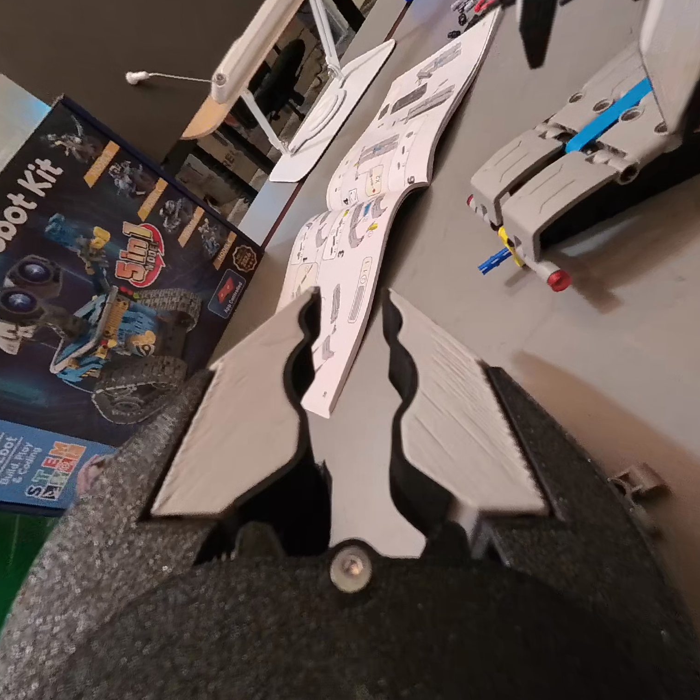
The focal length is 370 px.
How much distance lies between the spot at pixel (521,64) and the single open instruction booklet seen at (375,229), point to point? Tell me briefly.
That's roughly 157 mm.
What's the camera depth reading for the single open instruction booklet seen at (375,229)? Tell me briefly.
That's 252 mm.
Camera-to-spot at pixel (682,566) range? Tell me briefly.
Estimated at 102 mm.
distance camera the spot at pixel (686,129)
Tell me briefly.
The depth is 100 mm.
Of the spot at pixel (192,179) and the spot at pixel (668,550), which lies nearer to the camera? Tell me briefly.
Should be the spot at pixel (668,550).
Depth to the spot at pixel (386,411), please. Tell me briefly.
Estimated at 202 mm.
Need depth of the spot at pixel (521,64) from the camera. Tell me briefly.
About 248 mm.
